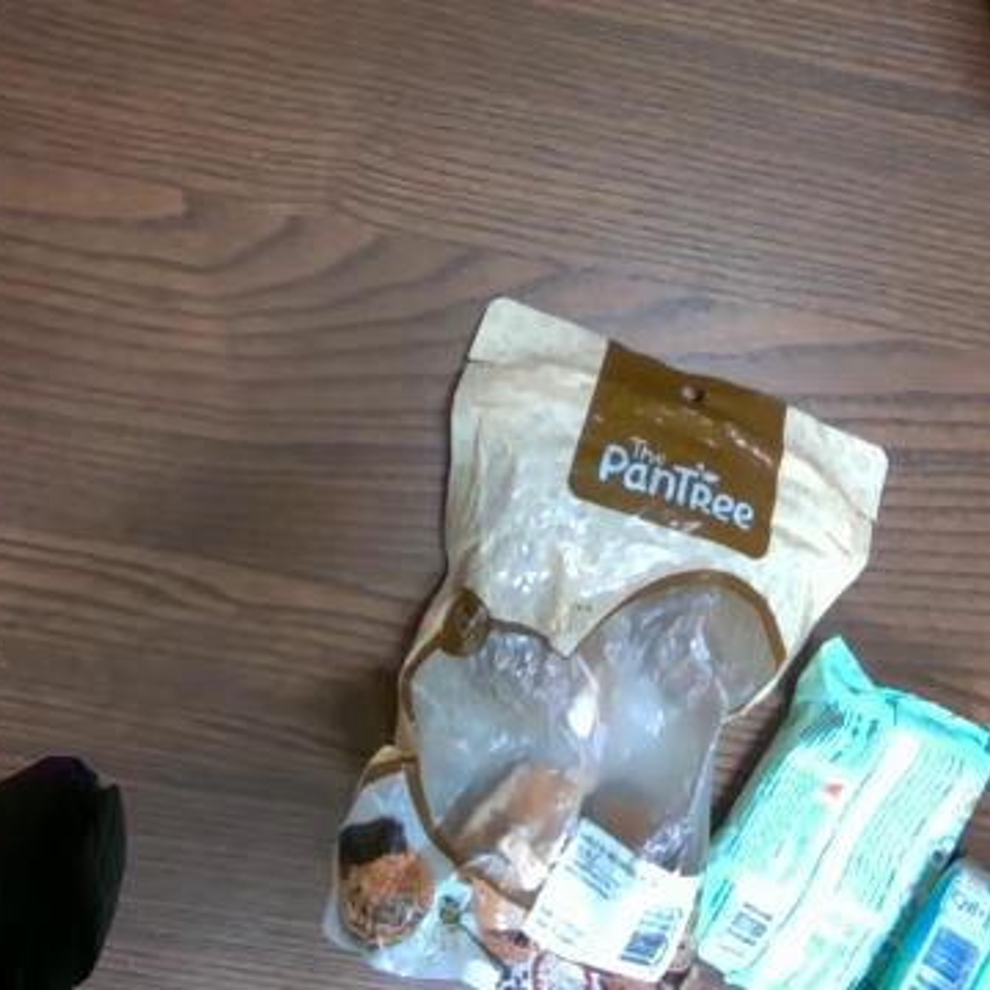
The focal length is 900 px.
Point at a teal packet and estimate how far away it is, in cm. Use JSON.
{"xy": [873, 774], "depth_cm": 30.0}
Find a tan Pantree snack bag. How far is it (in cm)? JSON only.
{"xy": [664, 504], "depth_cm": 28.5}
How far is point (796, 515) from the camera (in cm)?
30.1
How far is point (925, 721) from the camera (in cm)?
30.1
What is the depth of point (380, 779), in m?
0.287
